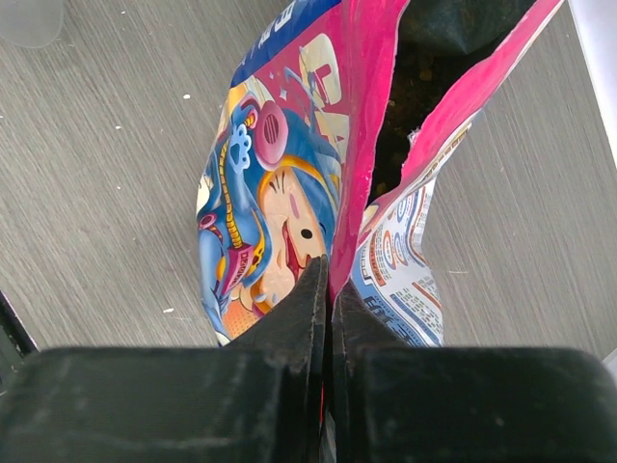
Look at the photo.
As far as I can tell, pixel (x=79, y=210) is 34.8 cm from the camera.
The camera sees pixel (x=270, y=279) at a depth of 20.0 cm.
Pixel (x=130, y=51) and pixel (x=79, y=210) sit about 13.9 cm from each other.
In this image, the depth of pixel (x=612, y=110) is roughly 55.2 cm.
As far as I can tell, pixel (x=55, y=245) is 34.3 cm from the camera.
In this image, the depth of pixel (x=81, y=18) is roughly 34.7 cm.
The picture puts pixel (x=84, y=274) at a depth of 35.0 cm.
